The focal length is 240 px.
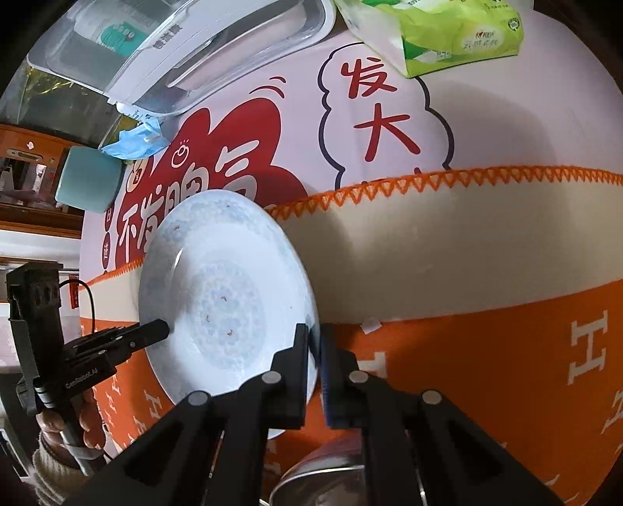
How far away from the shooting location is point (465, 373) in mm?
105

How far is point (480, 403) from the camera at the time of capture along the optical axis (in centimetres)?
9.9

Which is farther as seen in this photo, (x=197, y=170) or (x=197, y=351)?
(x=197, y=170)

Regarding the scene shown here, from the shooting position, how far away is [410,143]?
0.12m

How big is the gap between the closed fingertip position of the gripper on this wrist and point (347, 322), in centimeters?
2.1

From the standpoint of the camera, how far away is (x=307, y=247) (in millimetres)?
148

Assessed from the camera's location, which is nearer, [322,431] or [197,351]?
[322,431]

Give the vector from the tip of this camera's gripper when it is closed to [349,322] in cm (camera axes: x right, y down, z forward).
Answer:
(2.0, -0.5, 0.6)

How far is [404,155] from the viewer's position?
126 millimetres

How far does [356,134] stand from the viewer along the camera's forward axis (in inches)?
5.47

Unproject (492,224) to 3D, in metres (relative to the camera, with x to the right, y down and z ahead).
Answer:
(0.101, -0.025, 0.104)

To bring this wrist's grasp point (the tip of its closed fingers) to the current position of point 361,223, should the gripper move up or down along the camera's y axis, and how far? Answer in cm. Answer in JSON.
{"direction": "up", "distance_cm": 6.2}

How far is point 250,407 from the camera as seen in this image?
0.201ft

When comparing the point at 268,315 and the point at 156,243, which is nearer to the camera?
the point at 268,315

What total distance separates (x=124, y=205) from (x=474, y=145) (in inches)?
16.80

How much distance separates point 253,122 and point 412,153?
5.37 inches

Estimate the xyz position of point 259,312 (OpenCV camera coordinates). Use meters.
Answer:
(-0.035, 0.029, 0.151)

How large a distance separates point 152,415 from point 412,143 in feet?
1.37

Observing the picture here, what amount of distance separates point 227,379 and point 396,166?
19.0 cm

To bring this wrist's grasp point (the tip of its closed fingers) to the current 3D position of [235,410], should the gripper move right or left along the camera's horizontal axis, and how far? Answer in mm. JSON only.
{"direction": "left", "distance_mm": 24}

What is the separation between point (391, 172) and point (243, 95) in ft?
0.57

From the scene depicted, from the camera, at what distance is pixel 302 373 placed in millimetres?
84

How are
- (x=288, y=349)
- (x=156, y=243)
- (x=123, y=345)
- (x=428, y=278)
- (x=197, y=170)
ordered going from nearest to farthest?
(x=288, y=349)
(x=428, y=278)
(x=123, y=345)
(x=156, y=243)
(x=197, y=170)

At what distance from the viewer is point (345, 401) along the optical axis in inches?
2.78

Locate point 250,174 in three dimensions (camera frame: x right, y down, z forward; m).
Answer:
(-0.048, -0.072, 0.170)

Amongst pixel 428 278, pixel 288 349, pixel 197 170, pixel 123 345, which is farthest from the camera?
pixel 197 170

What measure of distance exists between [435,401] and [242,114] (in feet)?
0.81
